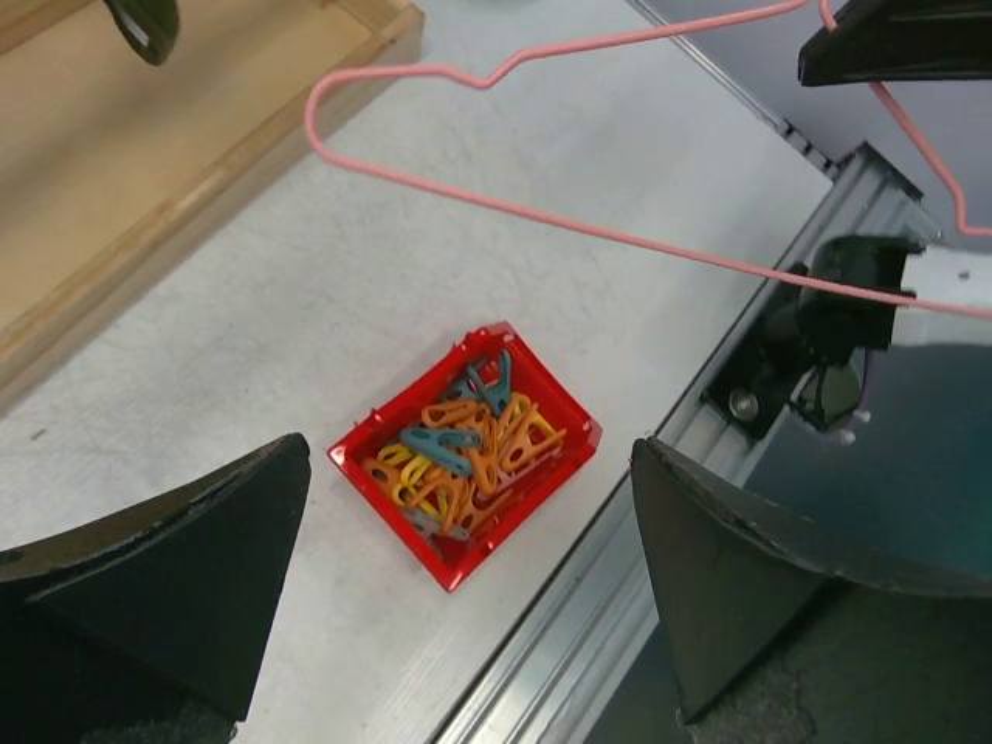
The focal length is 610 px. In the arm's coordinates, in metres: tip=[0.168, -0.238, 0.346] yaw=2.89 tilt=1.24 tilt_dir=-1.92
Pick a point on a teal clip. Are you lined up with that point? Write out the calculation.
Teal clip: pixel (428, 442)
Going straight down, the gripper lands at: (379, 544)
Error right in the image ≈ 0.026 m
Error up in the image ≈ 0.065 m
Image right, in the arm's axes = (cos(yaw), sin(yaw)) = (cos(2.89), sin(2.89)) = (-0.969, 0.249)
Image up, in the arm's axes = (-sin(yaw), cos(yaw)) = (-0.249, -0.969)
Move = error right · image right + error up · image up = 0.026 · (-0.969, 0.249) + 0.065 · (-0.249, -0.969) = (-0.041, -0.057) m
New position = tip + move = (0.168, -0.238) + (-0.041, -0.057) = (0.127, -0.295) m
Length of the move = √((-0.041)² + (-0.057)²) = 0.070 m
Lined up (within 0.02 m)? 0.070 ≥ 0.02, so no
